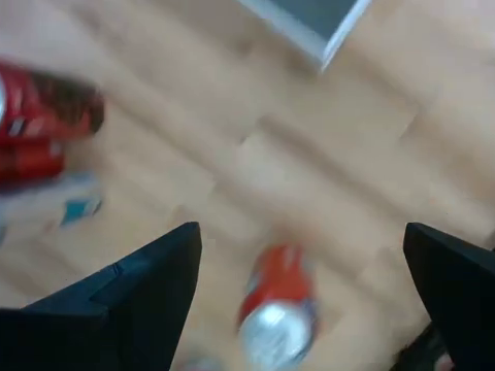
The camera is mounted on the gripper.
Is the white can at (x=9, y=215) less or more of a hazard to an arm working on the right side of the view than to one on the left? Less
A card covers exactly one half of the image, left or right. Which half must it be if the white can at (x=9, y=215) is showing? Right
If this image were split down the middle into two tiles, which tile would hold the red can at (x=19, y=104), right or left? Left
